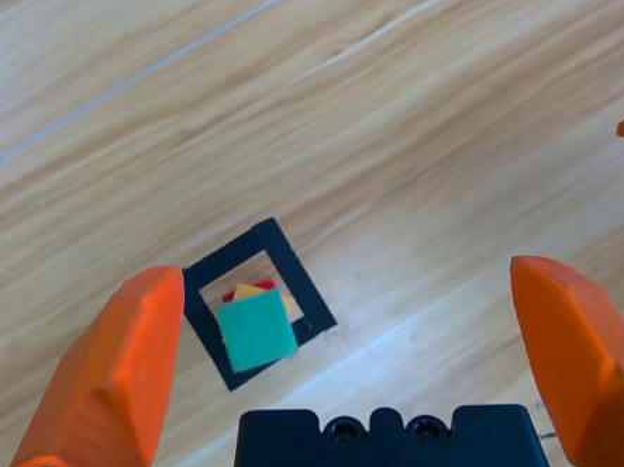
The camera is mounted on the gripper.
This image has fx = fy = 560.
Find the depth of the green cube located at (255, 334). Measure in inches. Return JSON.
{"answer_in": 12.9}

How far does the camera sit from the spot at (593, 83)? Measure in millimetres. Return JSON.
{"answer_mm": 473}

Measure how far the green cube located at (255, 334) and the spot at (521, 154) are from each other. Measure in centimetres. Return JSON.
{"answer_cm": 28.2}

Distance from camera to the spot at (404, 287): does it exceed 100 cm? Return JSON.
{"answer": false}

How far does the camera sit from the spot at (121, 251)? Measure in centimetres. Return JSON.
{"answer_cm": 44.5}

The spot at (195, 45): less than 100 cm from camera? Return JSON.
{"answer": true}

